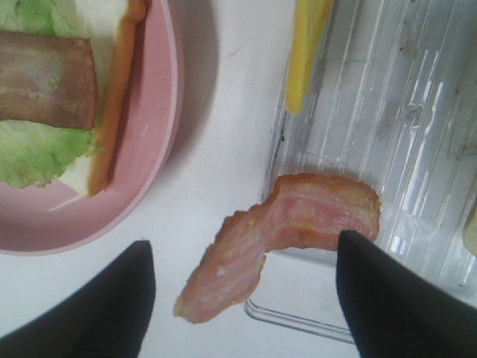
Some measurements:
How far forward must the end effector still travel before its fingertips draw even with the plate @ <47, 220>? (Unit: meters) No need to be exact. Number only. 0.10
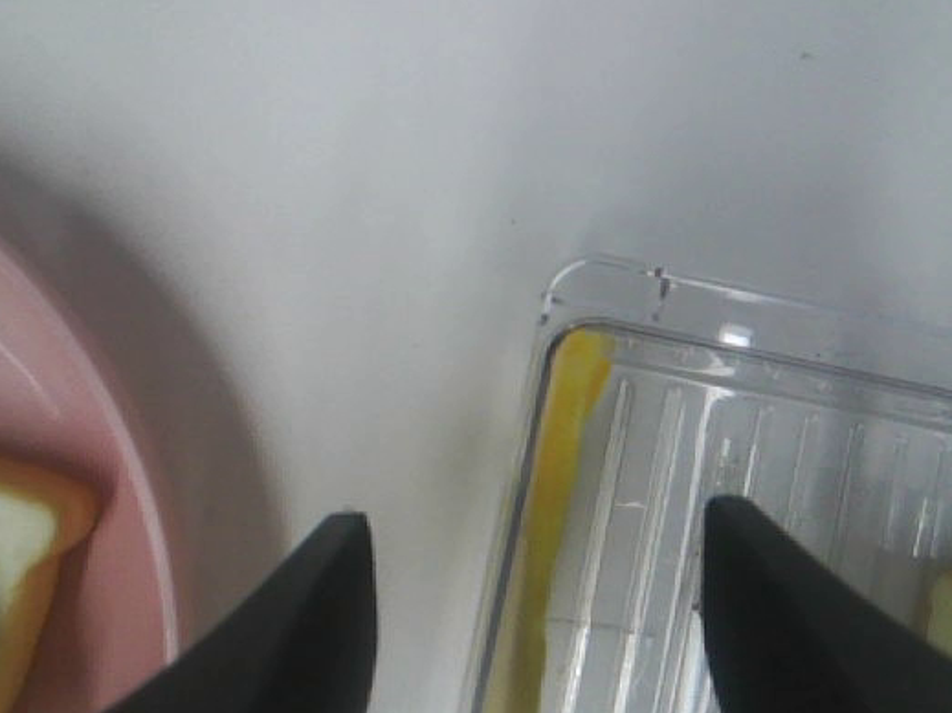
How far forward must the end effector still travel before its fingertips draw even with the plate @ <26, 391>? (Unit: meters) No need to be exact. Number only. 0.07
